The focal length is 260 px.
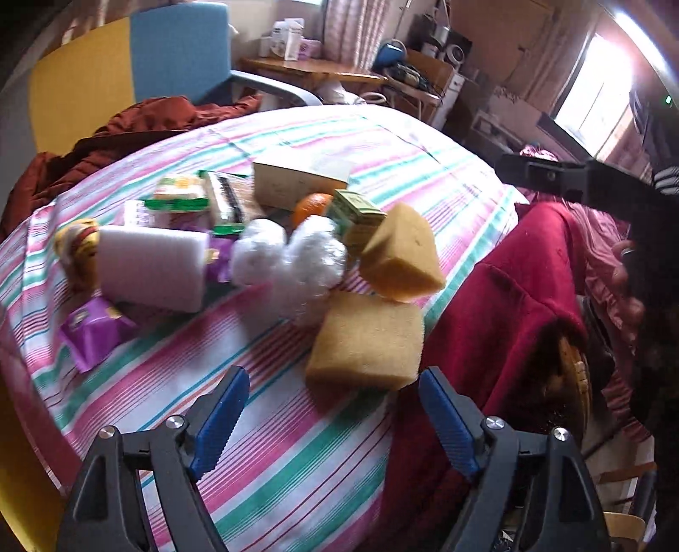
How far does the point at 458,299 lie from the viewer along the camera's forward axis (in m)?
0.198

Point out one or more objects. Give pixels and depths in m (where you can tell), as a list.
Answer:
- flat sponge (365, 340): 0.158 m
- small green box (359, 212): 0.168 m
- purple packet (91, 331)
- striped counter (297, 425): 0.153 m
- big beige box (297, 178): 0.231 m
- tilted sponge (401, 255): 0.174 m

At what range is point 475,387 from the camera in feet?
0.506

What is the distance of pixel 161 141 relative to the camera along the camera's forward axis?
30.8cm

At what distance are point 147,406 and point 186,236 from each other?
0.392ft

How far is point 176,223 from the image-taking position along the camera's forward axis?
7.79 inches

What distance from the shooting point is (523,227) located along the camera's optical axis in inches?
7.92

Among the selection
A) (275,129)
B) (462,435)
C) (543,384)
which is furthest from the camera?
(275,129)

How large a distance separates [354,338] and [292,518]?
124mm

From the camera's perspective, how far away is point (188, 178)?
0.723 feet

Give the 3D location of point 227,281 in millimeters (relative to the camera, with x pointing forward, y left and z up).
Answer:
(187, 81, 12)

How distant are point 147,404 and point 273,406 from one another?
90mm

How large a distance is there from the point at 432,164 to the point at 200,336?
466 millimetres

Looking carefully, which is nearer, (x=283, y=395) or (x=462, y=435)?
(x=462, y=435)

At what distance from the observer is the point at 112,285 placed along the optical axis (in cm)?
14.9

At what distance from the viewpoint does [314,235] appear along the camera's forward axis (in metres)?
0.161

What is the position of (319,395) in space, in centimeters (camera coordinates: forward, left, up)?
(16.7, 1.0, -6.6)
